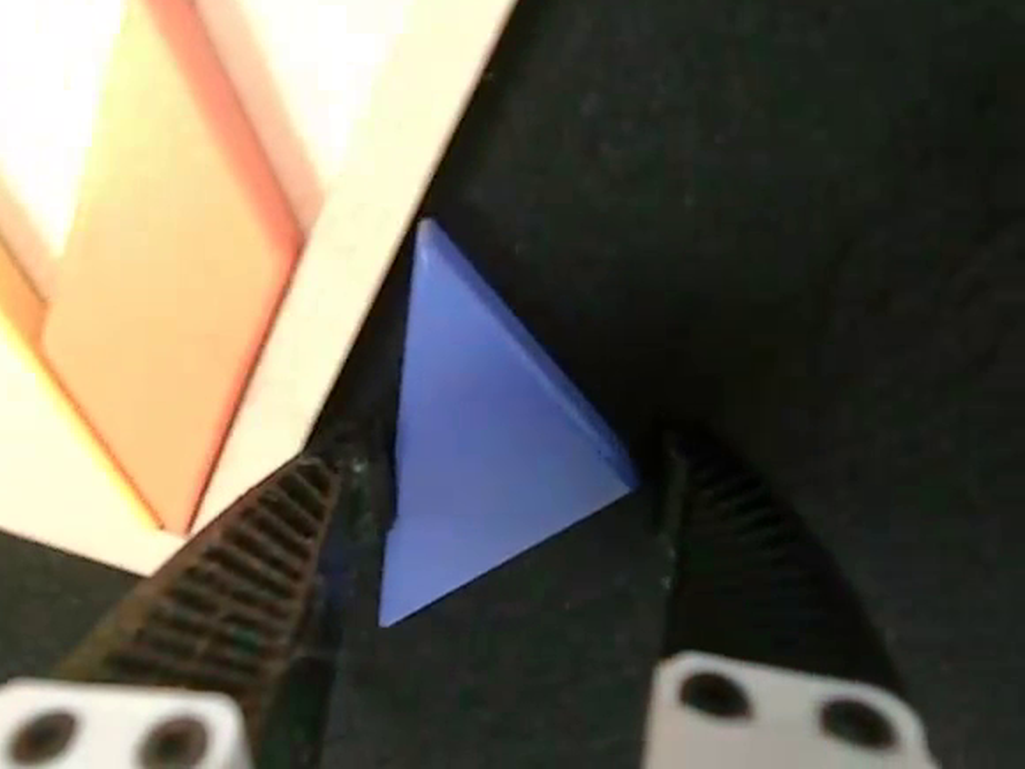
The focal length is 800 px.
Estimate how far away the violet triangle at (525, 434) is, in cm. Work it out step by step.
Actual span ≈ 3.3 cm
Edges: (397, 422), (623, 444)
Apparent span = sqrt((623 - 397)^2 + (444 - 422)^2) = 227 px
Depth = focal length * actual span / apparent span = 800 * 3.3 / 227 = 11.6 cm
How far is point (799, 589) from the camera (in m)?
0.09
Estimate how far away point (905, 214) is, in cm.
9.5
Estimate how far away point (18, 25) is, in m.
0.09
